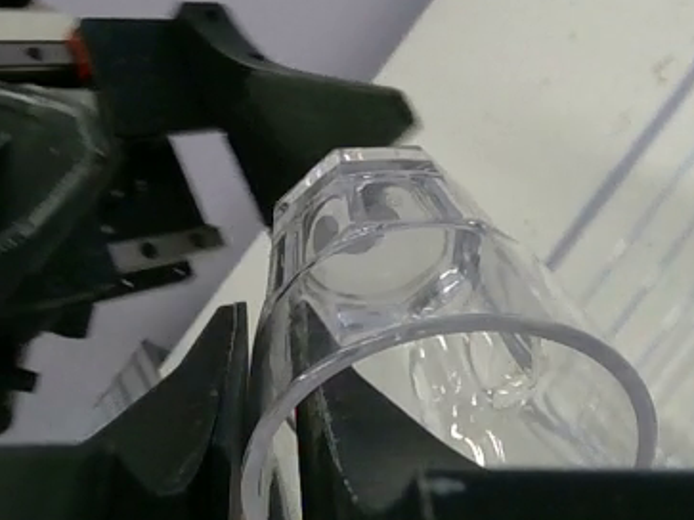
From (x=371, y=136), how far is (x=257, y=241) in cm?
58.2

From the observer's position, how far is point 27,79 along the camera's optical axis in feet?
0.780

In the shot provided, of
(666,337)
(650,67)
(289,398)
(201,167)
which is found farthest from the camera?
(201,167)

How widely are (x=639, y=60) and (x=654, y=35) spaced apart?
22 mm

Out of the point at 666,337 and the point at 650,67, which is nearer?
the point at 666,337

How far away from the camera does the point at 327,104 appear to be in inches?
8.79

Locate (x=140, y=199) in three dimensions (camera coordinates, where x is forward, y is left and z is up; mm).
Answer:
(252, 71, 21)

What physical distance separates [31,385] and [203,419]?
0.281m

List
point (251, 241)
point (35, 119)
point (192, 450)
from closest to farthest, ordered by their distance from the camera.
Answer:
point (192, 450) < point (35, 119) < point (251, 241)

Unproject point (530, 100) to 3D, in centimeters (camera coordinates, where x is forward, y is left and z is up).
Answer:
(61.3, -14.6, 12.9)

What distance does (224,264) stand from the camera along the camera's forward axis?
82.1 centimetres

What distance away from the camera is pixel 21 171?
15.9cm

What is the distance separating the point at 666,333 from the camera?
17.65 inches

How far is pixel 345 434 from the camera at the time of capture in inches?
3.37

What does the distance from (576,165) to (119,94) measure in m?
0.387

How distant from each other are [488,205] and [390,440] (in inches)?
20.40

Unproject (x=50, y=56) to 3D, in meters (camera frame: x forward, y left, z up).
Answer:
(0.243, 0.100, 0.069)

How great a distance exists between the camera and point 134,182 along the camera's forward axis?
25.2 cm

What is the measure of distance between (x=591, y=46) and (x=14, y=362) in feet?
1.581

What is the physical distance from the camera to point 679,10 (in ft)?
1.817

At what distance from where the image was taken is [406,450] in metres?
0.083

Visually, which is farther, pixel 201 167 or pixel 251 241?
pixel 251 241

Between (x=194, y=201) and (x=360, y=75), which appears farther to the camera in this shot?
(x=360, y=75)
